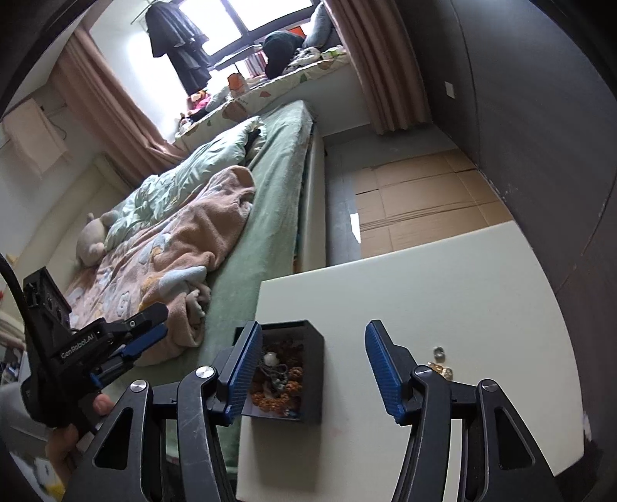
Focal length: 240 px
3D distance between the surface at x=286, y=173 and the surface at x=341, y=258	0.414 metres
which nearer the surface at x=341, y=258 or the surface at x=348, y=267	the surface at x=348, y=267
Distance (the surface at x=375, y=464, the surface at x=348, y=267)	0.267 metres
